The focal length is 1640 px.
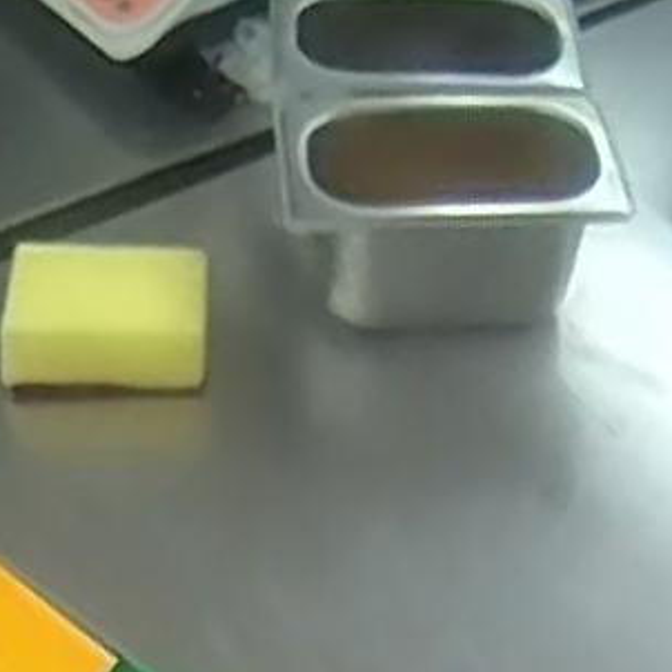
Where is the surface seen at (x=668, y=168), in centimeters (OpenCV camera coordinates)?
(20.9, -10.5, 101.2)

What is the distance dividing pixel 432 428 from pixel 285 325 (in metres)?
0.142

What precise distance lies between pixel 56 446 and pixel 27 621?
1.437ft

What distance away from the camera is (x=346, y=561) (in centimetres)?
77.5

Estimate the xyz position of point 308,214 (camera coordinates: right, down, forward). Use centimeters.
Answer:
(-1.4, -6.3, 85.0)

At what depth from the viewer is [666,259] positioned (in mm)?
996

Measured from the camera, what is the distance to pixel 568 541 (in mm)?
793

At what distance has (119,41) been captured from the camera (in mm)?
1065

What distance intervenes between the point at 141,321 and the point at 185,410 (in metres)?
0.054

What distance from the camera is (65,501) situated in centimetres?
81.2

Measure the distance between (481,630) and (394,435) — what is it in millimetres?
139

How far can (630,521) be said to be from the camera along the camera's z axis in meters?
0.820

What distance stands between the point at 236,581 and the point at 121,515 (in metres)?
0.079

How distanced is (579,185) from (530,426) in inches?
5.27

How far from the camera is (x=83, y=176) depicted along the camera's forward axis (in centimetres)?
107.5

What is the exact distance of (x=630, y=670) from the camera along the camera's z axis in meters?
0.735

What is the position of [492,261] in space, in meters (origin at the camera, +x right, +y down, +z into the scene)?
(0.083, -0.039, 0.858)

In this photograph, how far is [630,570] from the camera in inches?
31.08
